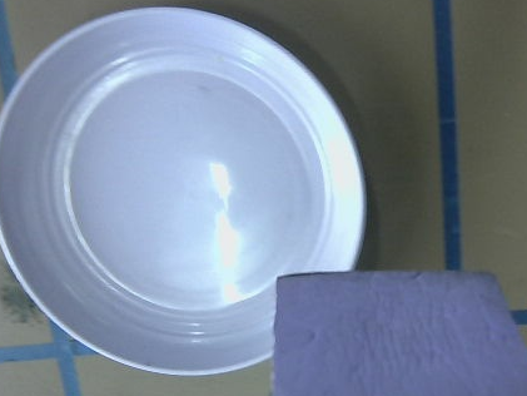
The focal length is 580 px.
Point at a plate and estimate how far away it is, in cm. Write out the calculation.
Location: (175, 183)
Endpoints: (49, 317), (294, 57)
Apparent size = √((294 − 49)² + (317 − 57)²) = 357 px
Real size ≈ 18.9 cm
Depth = focal length × real size ÷ apparent size = 580 × 18.9 ÷ 357 = 30.7 cm
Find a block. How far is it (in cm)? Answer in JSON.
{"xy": [401, 377], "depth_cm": 12.4}
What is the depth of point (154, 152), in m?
0.321
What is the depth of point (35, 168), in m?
0.306
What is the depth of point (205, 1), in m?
0.310
